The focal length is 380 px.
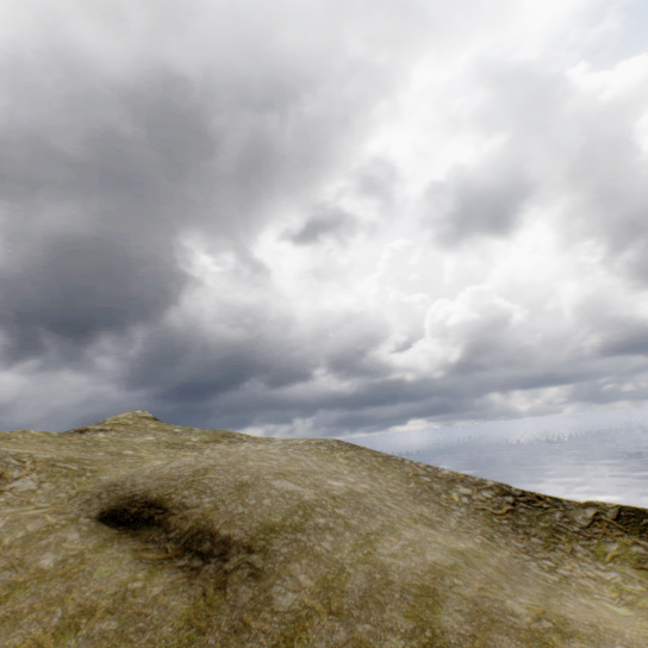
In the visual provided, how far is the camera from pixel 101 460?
1037 inches

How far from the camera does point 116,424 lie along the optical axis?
146 feet

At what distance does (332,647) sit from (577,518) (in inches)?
1008

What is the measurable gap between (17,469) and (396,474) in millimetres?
26433

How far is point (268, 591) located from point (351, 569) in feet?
10.3

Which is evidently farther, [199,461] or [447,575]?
[199,461]

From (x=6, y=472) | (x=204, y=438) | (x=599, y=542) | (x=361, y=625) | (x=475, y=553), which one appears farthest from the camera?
(x=204, y=438)

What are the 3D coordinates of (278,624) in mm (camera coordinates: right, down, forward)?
(-1380, 8887, 10882)

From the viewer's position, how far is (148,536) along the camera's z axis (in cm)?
1538

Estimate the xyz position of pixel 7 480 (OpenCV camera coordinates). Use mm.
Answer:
(-17547, 8849, 19967)

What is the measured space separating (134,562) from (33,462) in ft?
44.6

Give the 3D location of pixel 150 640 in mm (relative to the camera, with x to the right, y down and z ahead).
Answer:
(-5000, 9160, 10468)

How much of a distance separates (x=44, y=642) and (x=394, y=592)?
408 inches

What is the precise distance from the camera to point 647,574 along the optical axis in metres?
22.8

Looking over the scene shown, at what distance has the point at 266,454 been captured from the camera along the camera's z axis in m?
27.3

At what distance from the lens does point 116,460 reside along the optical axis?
1047 inches

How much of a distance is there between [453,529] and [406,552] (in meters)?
10.3

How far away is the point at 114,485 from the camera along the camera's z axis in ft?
65.8

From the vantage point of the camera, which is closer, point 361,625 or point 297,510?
point 361,625

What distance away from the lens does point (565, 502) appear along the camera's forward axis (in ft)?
97.0

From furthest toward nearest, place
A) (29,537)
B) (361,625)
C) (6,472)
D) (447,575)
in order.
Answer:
(6,472) > (29,537) > (447,575) > (361,625)

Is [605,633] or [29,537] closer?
[605,633]

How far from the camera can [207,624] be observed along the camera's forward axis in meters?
10.9
